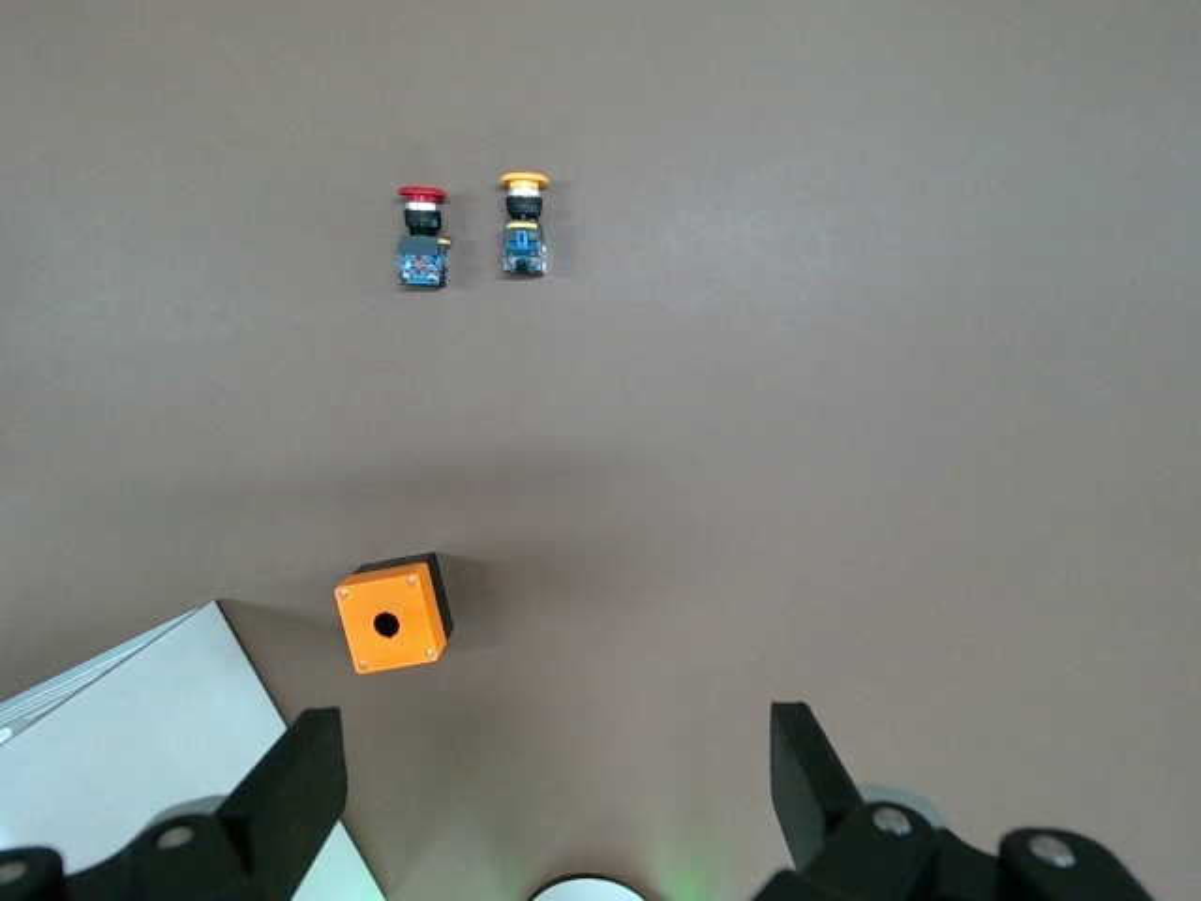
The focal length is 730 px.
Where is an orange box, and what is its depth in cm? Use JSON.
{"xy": [395, 609], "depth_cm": 59.5}
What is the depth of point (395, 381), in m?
0.629
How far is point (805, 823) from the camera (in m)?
0.124
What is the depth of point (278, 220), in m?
0.606
